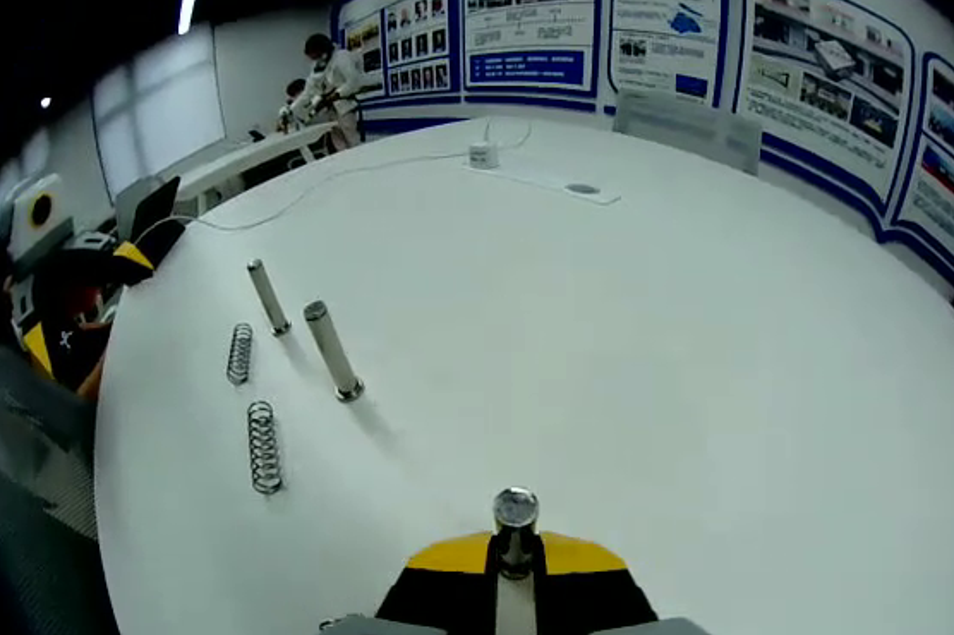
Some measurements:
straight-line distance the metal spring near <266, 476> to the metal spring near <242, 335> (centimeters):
14
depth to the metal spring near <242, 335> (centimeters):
22
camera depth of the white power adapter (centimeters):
46
